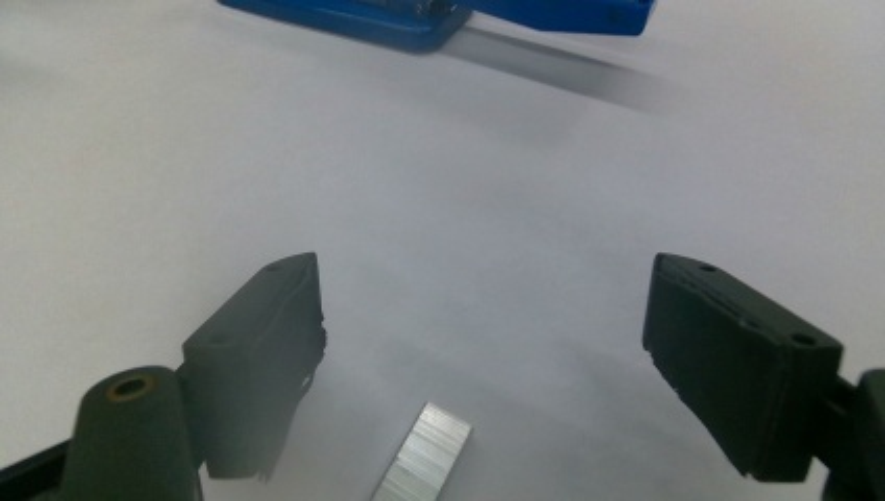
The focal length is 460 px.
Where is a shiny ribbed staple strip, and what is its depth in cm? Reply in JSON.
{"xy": [418, 470], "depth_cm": 10.7}
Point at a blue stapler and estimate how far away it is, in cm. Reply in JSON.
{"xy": [410, 26], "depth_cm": 19.6}
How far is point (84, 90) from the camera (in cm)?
19.7
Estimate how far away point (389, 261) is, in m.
0.141
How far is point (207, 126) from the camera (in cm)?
18.0
